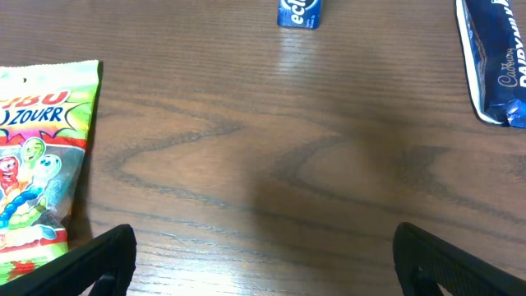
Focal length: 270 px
Query: Treated as a south-up map, would the candy packet seen at x=48, y=91 lie to the south of the dark blue chocolate bar wrapper seen at x=488, y=29?
Result: no
Query: If you rotated this photo by 180 degrees, would the candy packet seen at x=48, y=91 be the higher of the two, compared with the dark blue chocolate bar wrapper seen at x=488, y=29?
Result: yes
Query: With col = int(2 * x / width), which index would the dark blue chocolate bar wrapper seen at x=488, y=29 get, column 0 or column 1?
Result: column 1
Query: If the small blue packet seen at x=302, y=16 should be pushed away from the candy packet seen at x=48, y=91, do the fingers go on its right or left side in the camera image?
Result: left
Query: To push the candy packet seen at x=48, y=91 toward the small blue packet seen at x=302, y=16, which side of the candy packet seen at x=48, y=91 does my hand go on, left or right, from the camera's view?
Result: left
Query: In the camera's view, would moving the gripper a little to the right bring it sideways nearer to the dark blue chocolate bar wrapper seen at x=488, y=29?
Result: yes
